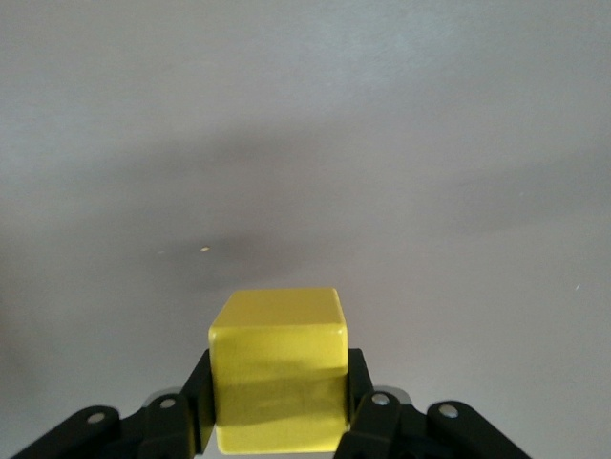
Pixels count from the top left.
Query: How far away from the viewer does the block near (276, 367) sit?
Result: 5.1 in or so.
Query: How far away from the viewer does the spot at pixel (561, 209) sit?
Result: 14.0 in or so.
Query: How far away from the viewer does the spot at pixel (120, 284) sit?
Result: 15.1 in or so.
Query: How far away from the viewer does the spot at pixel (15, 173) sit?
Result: 13.5 in or so.
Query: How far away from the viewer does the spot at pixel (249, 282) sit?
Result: 15.1 in or so.
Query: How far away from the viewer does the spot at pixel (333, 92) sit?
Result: 12.6 in or so.
